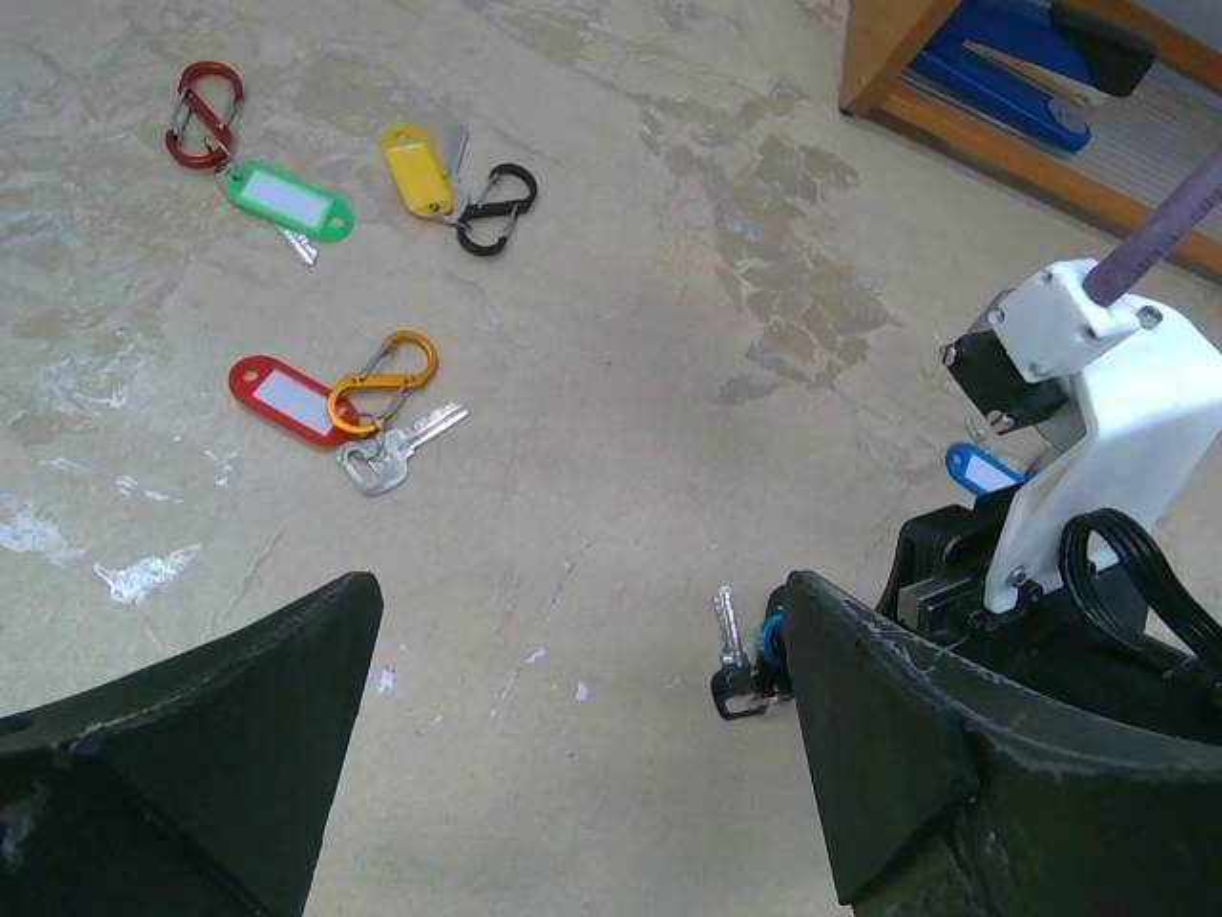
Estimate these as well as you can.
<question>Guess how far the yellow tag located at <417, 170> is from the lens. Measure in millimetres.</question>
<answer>About 318 millimetres</answer>
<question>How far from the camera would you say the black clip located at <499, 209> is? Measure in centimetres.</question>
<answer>About 32.5 centimetres</answer>
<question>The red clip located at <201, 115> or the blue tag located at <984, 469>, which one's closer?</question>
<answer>The red clip</answer>
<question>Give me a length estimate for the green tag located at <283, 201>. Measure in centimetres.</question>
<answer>About 5.1 centimetres</answer>
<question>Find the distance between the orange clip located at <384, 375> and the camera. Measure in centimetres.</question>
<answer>About 29.1 centimetres</answer>
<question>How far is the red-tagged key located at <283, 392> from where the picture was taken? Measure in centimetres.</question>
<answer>About 27.4 centimetres</answer>
